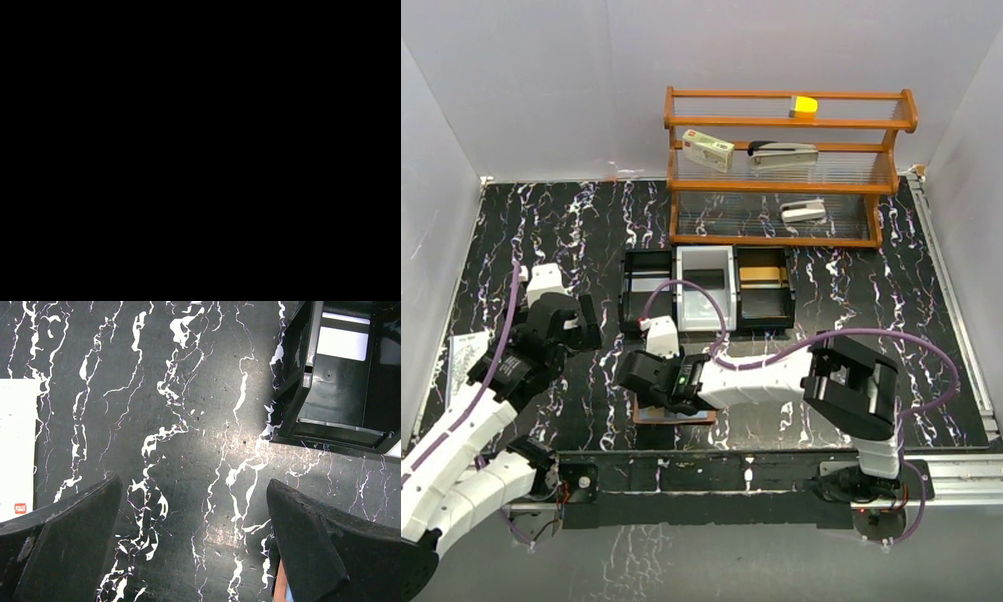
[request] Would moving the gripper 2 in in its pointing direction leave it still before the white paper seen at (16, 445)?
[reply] yes
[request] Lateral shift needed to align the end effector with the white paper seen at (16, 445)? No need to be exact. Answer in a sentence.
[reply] Centering the tool tip on the white paper seen at (16, 445) calls for a sideways translation of 9 in to the left.
